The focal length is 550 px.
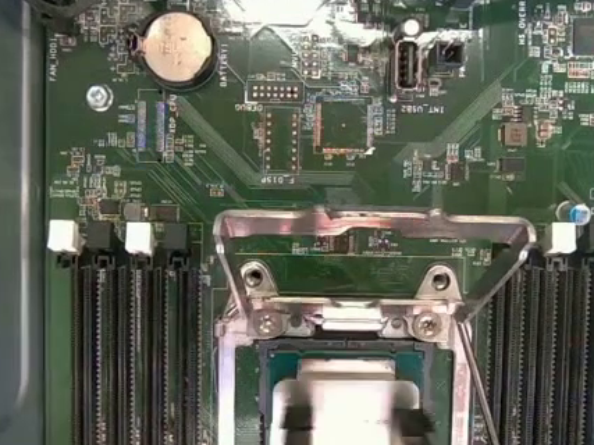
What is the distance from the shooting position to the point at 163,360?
16.8 centimetres

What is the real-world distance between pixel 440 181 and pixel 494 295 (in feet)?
0.128

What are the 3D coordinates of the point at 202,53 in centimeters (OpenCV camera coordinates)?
(-2.7, -4.9, 16.0)

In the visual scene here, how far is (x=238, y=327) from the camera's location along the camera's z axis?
0.165 meters

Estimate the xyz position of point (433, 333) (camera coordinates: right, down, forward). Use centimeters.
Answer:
(4.1, 3.3, 16.2)

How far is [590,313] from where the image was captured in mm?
162

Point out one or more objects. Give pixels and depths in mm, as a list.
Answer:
- round coin battery (177, 45): 160 mm
- socket (263, 381): 158 mm
- flipped-open metal retention plate (373, 237): 166 mm

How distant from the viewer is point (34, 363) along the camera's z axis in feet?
0.548

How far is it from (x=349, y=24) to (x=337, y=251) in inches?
2.69

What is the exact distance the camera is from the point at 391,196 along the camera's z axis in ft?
0.544

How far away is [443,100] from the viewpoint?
0.539ft

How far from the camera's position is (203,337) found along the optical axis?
0.167 metres

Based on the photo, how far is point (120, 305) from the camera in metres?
0.167

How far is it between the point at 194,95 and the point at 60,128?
1.63 inches

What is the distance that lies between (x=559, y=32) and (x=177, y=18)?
115 millimetres
